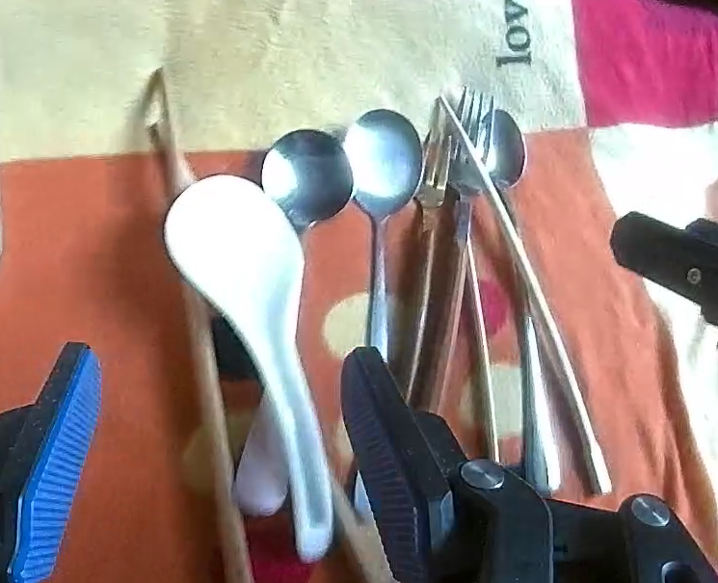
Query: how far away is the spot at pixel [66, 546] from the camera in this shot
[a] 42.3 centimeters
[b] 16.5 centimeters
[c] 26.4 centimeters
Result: b
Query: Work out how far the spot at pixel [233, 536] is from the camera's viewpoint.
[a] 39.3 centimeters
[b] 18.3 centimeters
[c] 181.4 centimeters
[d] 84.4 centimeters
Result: b
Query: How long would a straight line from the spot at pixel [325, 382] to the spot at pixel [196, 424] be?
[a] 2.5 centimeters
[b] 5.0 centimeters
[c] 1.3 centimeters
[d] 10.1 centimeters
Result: b
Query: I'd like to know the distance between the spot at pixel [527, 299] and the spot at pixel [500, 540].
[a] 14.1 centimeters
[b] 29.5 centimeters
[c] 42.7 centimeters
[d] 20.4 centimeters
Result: d
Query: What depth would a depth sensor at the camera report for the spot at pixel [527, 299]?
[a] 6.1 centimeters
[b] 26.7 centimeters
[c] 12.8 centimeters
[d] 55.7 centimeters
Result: b
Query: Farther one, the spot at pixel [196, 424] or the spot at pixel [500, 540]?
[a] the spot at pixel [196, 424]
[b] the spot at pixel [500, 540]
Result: a
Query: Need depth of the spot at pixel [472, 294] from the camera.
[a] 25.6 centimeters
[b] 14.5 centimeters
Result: a
